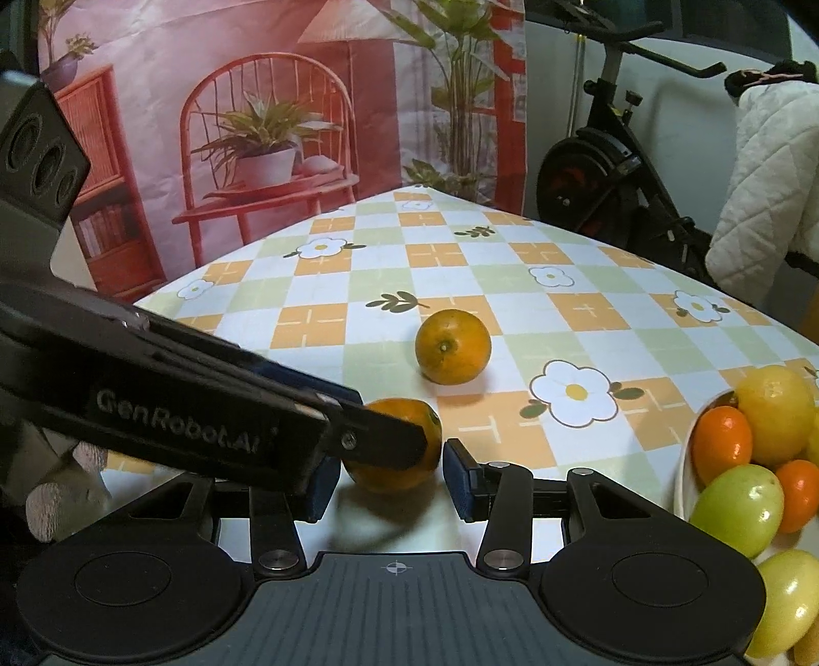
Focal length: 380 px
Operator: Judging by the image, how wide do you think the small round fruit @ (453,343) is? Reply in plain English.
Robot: My estimate is 0.042 m.
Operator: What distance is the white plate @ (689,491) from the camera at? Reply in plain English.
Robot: It's about 0.138 m away.
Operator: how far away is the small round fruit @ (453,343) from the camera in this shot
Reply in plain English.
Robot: It's 0.199 m away.
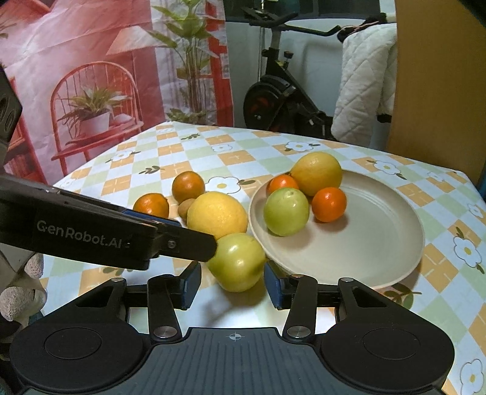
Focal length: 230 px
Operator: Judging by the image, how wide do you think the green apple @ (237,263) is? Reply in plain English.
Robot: My estimate is 0.037 m.
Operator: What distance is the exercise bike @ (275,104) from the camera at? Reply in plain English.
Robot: It's about 1.168 m away.
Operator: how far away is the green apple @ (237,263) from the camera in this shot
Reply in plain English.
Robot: It's 0.141 m away.
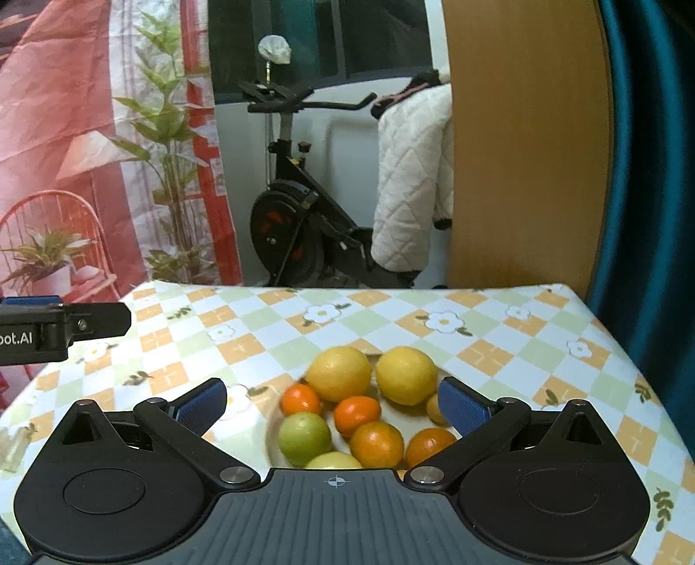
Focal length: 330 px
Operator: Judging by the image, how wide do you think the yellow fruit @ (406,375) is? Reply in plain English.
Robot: My estimate is 0.058 m.
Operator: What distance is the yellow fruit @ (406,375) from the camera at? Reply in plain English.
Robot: It's about 0.282 m away.
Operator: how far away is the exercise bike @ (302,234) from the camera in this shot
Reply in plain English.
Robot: It's 1.310 m away.
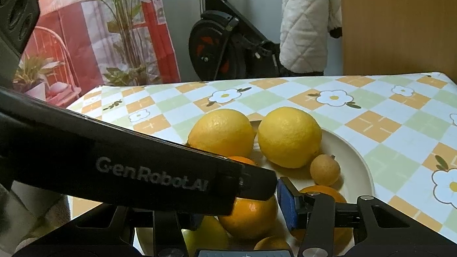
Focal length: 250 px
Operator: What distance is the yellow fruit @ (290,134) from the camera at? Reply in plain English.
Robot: It's about 0.201 m away.
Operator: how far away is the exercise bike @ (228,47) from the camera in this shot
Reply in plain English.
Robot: It's 1.210 m away.
